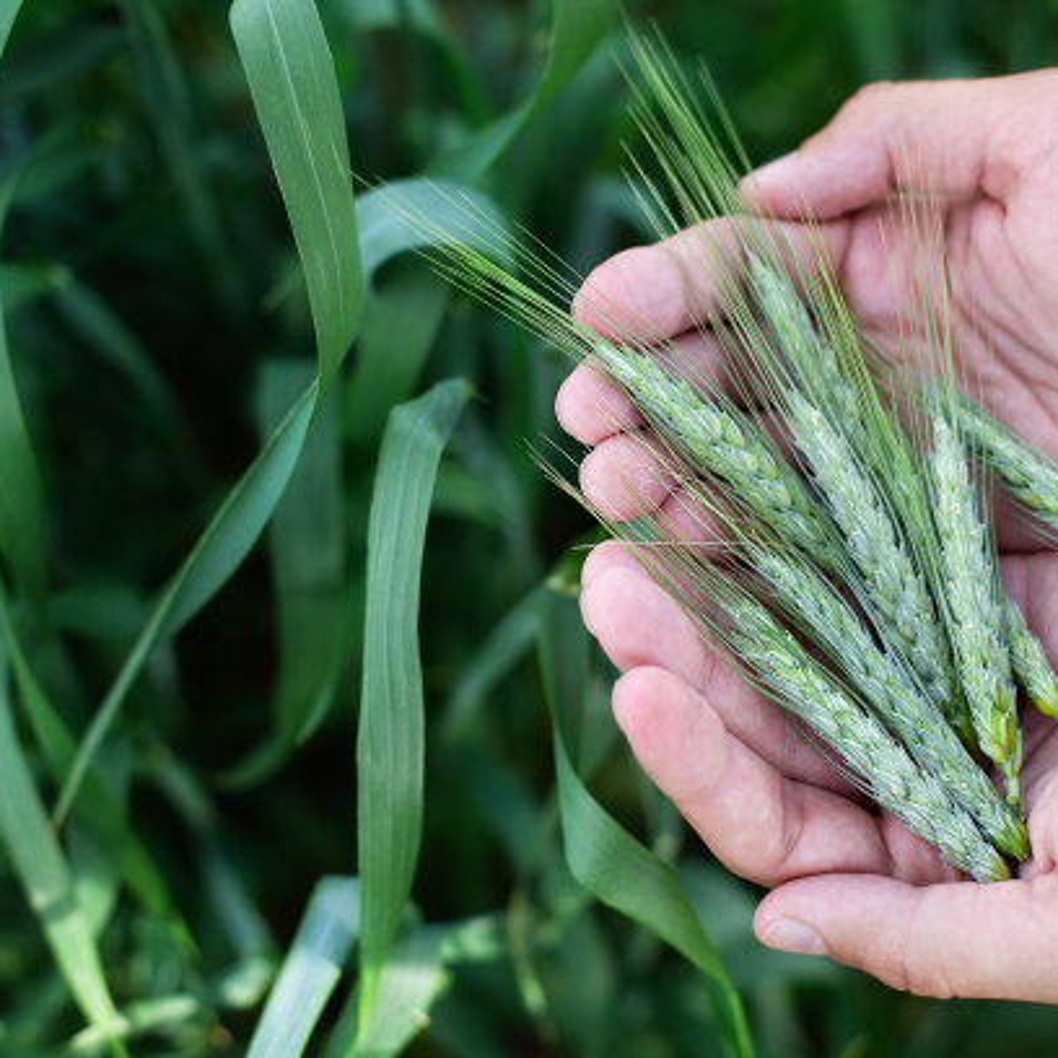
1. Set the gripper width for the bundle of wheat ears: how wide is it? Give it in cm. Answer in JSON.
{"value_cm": 6.4}
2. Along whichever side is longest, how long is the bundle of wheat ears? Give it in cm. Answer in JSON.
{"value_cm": 16.7}
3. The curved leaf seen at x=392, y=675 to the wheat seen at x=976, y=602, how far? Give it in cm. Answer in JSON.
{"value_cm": 10.4}
